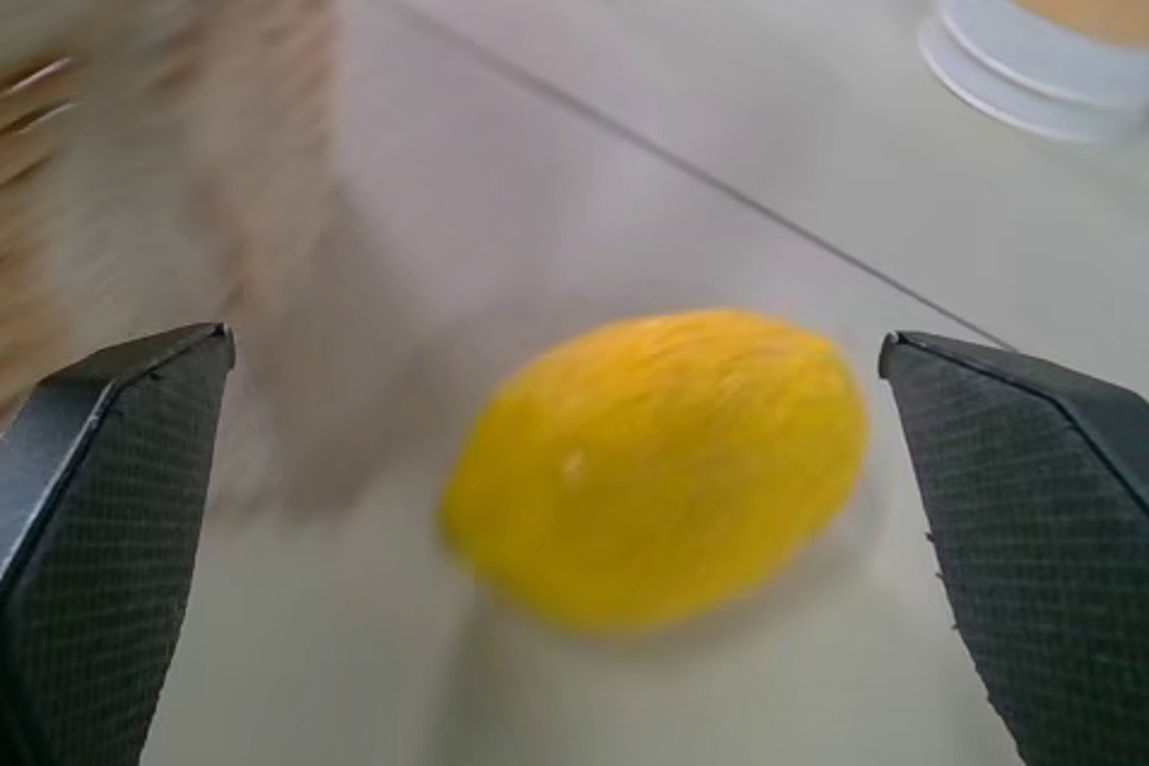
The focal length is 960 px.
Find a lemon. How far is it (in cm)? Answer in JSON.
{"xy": [656, 463], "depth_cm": 14.2}
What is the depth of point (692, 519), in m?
0.145
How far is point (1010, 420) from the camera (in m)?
0.079
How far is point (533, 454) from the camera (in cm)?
14.8
